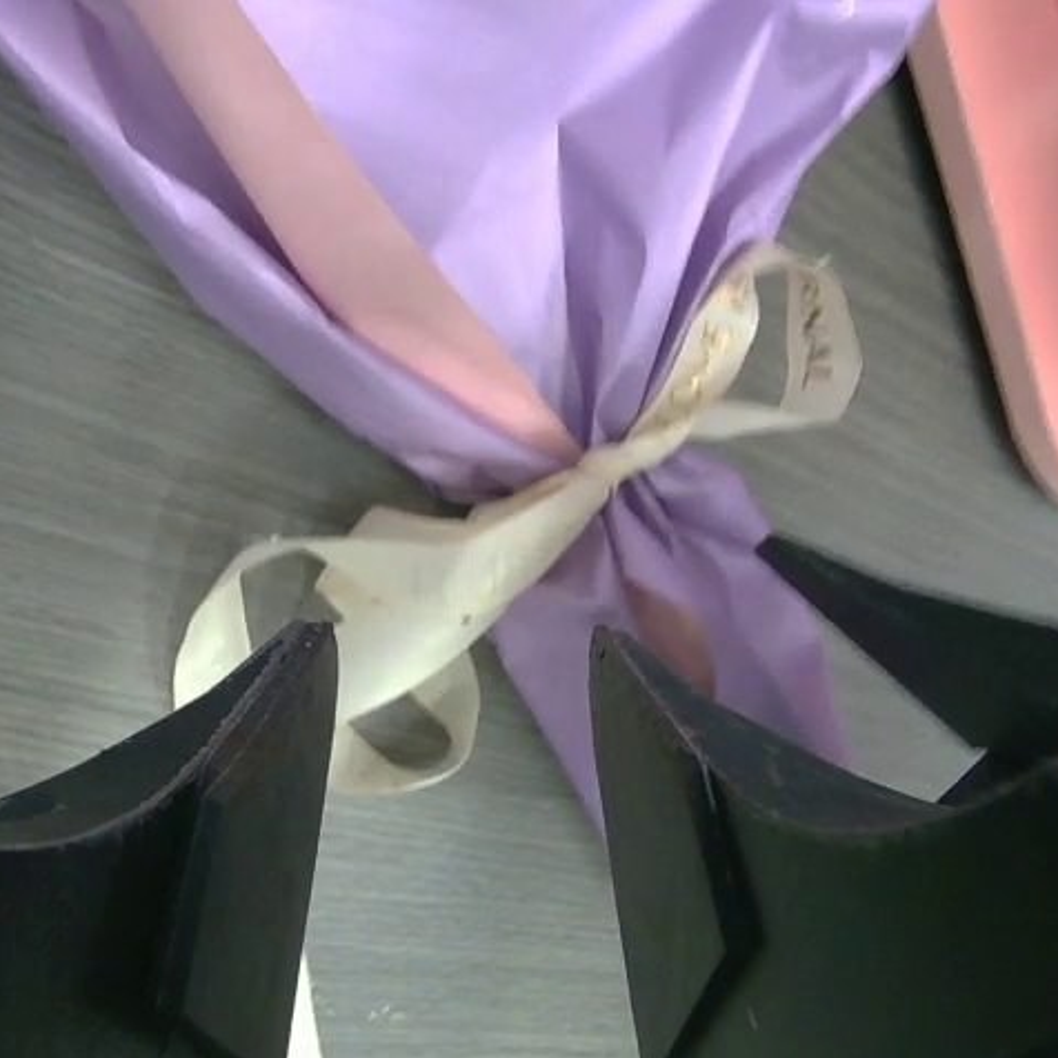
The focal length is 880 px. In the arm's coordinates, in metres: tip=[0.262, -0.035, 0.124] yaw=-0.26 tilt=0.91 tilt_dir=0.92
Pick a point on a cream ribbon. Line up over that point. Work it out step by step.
Cream ribbon: pixel (416, 587)
Going straight down, the gripper lands at: (293, 580)
Gap right in the picture ≈ 0.017 m
Gap up in the picture ≈ 0.003 m
Picture right, in the arm's axes = (cos(yaw), sin(yaw)) = (cos(-0.26), sin(-0.26)) = (0.966, -0.257)
Picture up, in the arm's axes = (-sin(yaw), cos(yaw)) = (0.257, 0.966)
Move = gap right × picture right + gap up × picture up = 0.017 × (0.966, -0.257) + 0.003 × (0.257, 0.966) = (0.017, -0.001) m
New position = tip + move = (0.262, -0.035) + (0.017, -0.001) = (0.279, -0.036) m
Distance to move = √(0.017² + (-0.001)²) = 0.017 m
Already lined up (within 0.02 m)? 0.017 < 0.02, so yes
